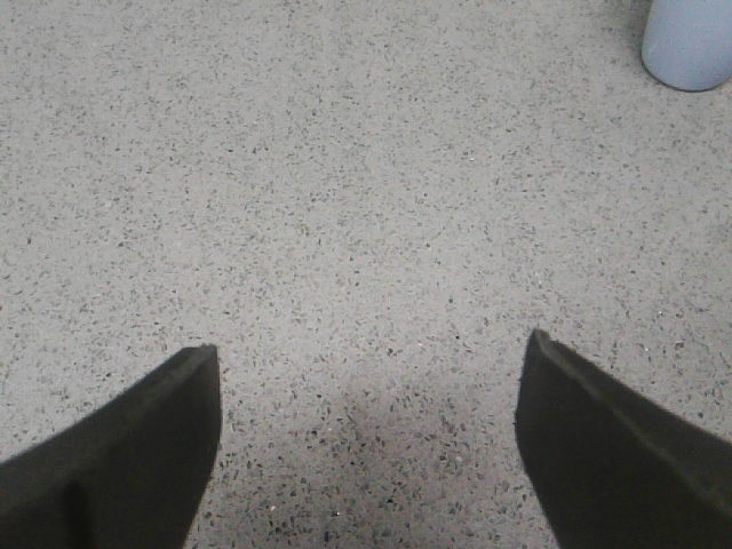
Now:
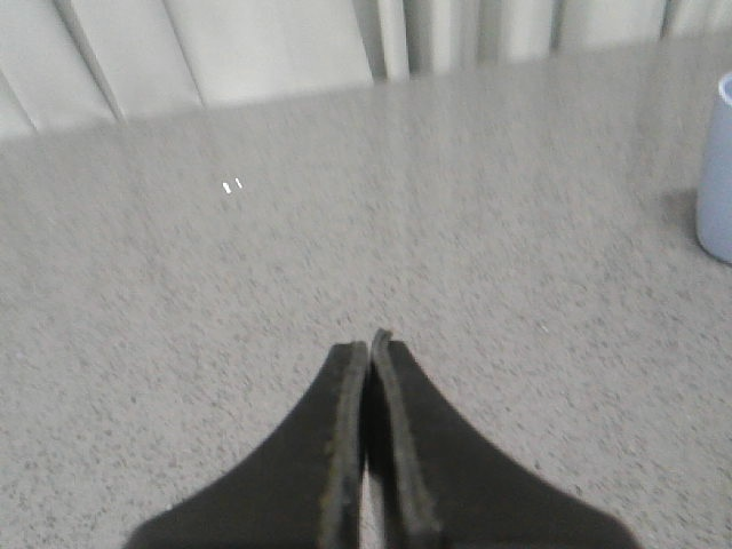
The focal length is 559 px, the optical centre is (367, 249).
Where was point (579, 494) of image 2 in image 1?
[485, 324]
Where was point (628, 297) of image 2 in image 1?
[559, 123]
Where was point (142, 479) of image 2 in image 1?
[57, 323]
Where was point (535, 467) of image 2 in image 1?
[449, 301]
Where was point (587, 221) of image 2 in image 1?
[530, 29]
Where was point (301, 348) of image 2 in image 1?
[216, 181]
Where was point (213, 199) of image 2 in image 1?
out of view
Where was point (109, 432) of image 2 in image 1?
[14, 275]
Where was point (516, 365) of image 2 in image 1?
[440, 199]
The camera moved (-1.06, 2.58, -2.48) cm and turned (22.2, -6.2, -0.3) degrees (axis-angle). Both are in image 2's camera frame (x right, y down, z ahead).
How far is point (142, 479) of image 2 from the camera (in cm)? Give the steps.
In image 1: (57, 323)
Lens distortion: small
Corrected for the turn = (57, 323) rotated by (-22.2, 6.2, 0.3) degrees = (96, 555)
Disparity in y = 555 - 479 = 76 px
Pixels from centre = 555 - 249 = 306 px
Depth = (focal length × move down - pixels from centre × move ahead) / disparity = (559 × 2.58 - 306 × (-2.48)) / 76 = (1442.22 - (-758.88)) / 76 = 2201.1 / 76 = 29.0 cm
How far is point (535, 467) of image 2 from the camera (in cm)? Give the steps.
In image 1: (449, 301)
Lens distortion: small
Corrected for the turn = (449, 301) rotated by (-22.2, 6.2, 0.3) degrees = (526, 546)
Disparity in y = 546 - 467 = 79 px
Pixels from centre = 546 - 249 = 297 px
Depth = (focal length × move down - pixels from centre × move ahead) / disparity = (559 × 2.58 - 297 × (-2.48)) / 79 = (1442.22 - (-736.56)) / 79 = 2178.78 / 79 = 27.6 cm
